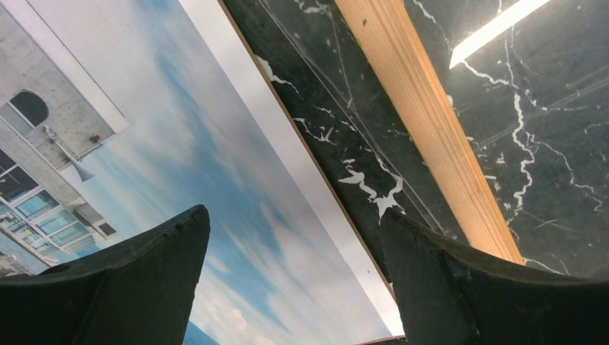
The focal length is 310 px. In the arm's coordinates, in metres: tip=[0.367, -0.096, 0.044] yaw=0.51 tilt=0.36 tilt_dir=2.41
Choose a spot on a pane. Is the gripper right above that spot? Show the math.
Pane: pixel (18, 183)
Where the gripper would land: (299, 187)
Error right in the picture ≈ -0.177 m
Error up in the picture ≈ -0.011 m
Picture right, in the arm's axes = (cos(yaw), sin(yaw)) = (cos(0.51), sin(0.51)) = (0.873, 0.488)
Picture up, in the arm's axes = (-sin(yaw), cos(yaw)) = (-0.488, 0.873)
Move = error right * picture right + error up * picture up = -0.177 * (0.873, 0.488) + (-0.011) * (-0.488, 0.873) = (-0.149, -0.096) m
Target = tip + move = (0.367, -0.096) + (-0.149, -0.096) = (0.218, -0.192) m
Distance to move = sqrt((-0.149)^2 + (-0.096)^2) = 0.177 m
Lined up (within 0.02 m)? 0.177 >= 0.02, so no
